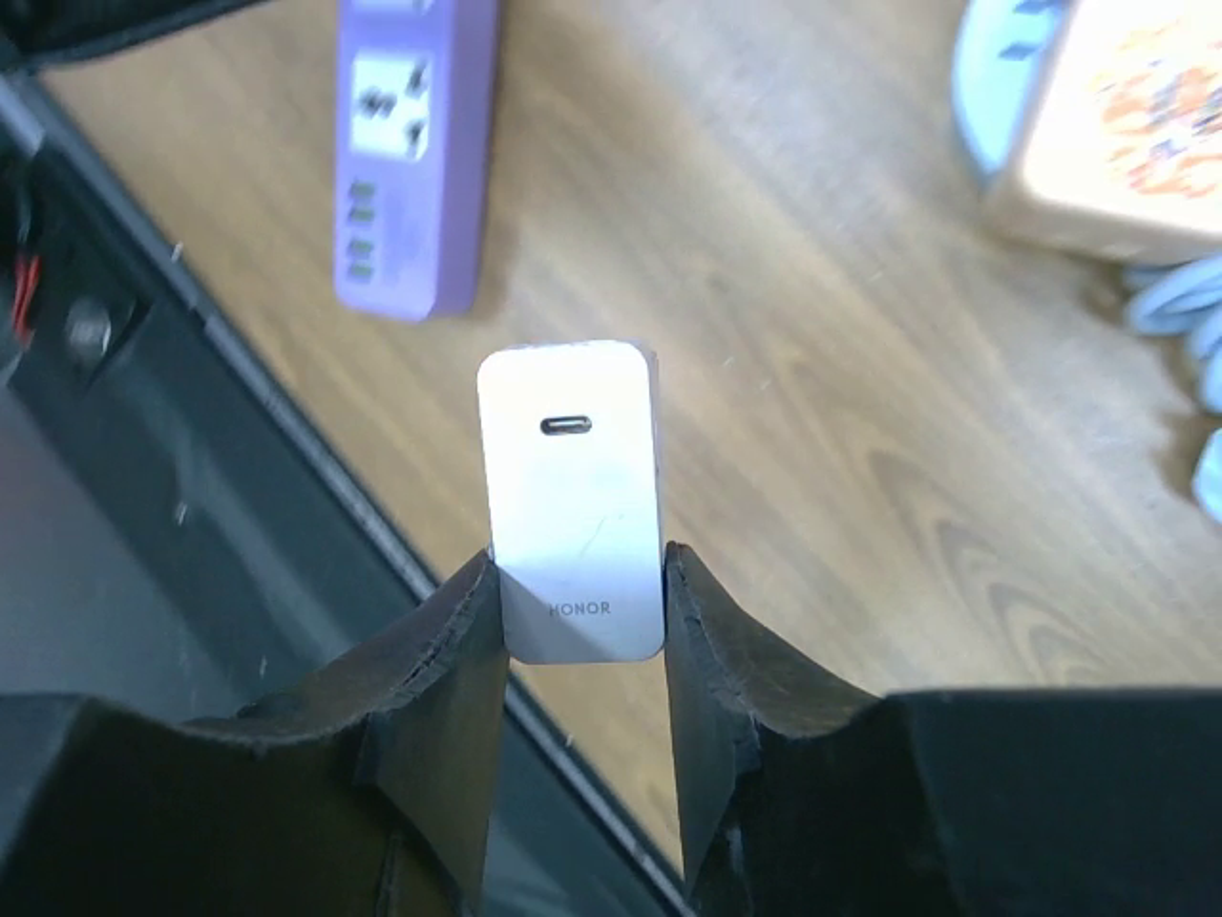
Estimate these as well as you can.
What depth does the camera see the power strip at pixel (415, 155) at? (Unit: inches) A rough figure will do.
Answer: It's 11in away.
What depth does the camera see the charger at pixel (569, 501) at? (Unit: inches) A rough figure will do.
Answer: It's 5in away.
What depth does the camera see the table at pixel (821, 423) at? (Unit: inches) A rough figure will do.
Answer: It's 11in away.
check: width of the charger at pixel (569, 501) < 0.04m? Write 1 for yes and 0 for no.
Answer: 1
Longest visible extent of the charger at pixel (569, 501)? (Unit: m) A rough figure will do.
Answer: It's 0.06m long.
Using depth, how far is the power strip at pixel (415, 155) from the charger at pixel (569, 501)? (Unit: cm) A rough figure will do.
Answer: About 21cm, straight-line.
